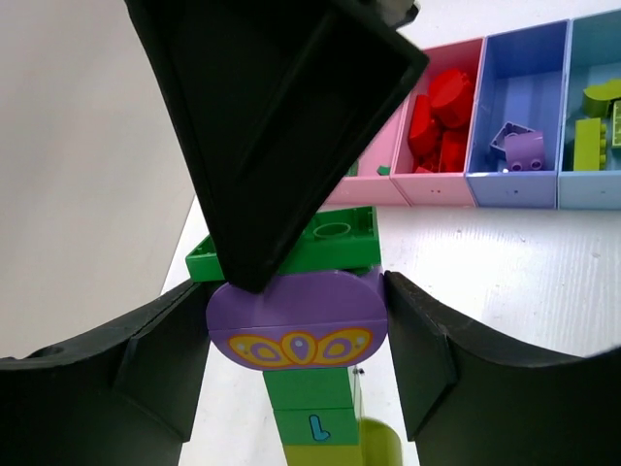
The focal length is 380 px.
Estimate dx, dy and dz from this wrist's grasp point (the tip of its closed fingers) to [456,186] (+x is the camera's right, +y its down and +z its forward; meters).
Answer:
(0.149, -0.068, 0.230)

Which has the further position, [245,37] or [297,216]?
[297,216]

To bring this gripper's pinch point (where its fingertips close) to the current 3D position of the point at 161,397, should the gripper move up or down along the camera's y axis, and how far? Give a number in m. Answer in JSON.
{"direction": "down", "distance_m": 0.024}

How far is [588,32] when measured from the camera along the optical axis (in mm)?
364

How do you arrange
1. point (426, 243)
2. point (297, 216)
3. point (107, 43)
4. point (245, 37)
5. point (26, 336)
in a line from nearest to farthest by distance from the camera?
1. point (245, 37)
2. point (297, 216)
3. point (426, 243)
4. point (26, 336)
5. point (107, 43)

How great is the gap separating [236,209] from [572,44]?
1.420 ft

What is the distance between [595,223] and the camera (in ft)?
1.155

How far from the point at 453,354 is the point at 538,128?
0.417m

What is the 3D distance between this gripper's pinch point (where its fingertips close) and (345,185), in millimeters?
309

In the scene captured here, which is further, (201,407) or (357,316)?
(201,407)

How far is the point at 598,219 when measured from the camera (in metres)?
0.352

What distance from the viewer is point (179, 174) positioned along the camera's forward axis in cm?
63.1

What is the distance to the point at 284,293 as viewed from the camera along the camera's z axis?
0.122 metres

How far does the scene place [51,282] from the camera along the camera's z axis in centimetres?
48.2

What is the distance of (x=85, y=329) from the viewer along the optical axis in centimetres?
52.2

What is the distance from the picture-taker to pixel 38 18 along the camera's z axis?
1.464 ft

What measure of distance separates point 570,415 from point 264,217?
81 millimetres

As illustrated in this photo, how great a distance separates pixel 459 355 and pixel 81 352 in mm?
73

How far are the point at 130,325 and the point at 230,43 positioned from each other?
0.071 metres

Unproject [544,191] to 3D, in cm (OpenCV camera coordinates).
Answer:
(21.3, -4.3, 34.6)

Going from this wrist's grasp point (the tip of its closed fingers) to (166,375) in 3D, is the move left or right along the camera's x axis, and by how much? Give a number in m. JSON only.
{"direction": "left", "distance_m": 0.032}

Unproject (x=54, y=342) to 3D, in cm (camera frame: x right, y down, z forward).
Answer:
(-33.7, 13.5, 49.0)

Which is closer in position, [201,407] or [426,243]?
[426,243]

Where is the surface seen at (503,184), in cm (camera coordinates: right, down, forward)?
(17.7, -5.0, 35.2)

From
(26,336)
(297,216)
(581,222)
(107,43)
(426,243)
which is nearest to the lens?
(297,216)

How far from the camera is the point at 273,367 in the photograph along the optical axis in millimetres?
135

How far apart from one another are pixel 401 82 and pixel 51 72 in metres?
0.529
